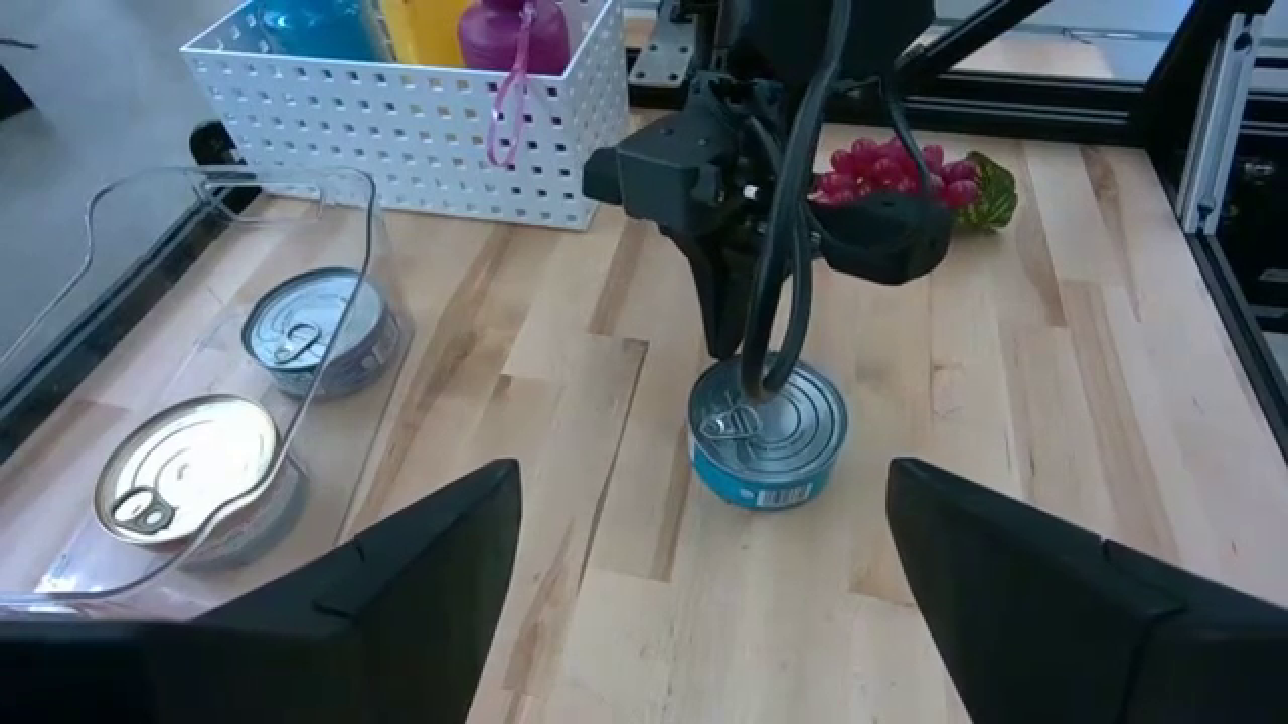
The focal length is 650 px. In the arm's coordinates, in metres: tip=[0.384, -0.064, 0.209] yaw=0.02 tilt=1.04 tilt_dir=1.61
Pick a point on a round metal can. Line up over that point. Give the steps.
Round metal can: pixel (761, 443)
Where the gripper would land: below the picture
Gap right in the picture ≈ 0.041 m
Gap up in the picture ≈ 0.128 m
Picture right, in the arm's axes = (cos(yaw), sin(yaw)) = (cos(0.02), sin(0.02)) = (1.000, 0.020)
Picture up, in the arm's axes = (-sin(yaw), cos(yaw)) = (-0.020, 1.000)
Move = gap right · picture right + gap up · picture up = 0.041 · (1.000, 0.020) + 0.128 · (-0.020, 1.000) = (0.038, 0.129) m
Target = tip + move = (0.384, -0.064) + (0.038, 0.129) = (0.422, 0.065) m
Distance to move = √(0.038² + 0.129²) = 0.134 m
Already lined up (within 0.02 m)? 0.134 ≥ 0.02, so no
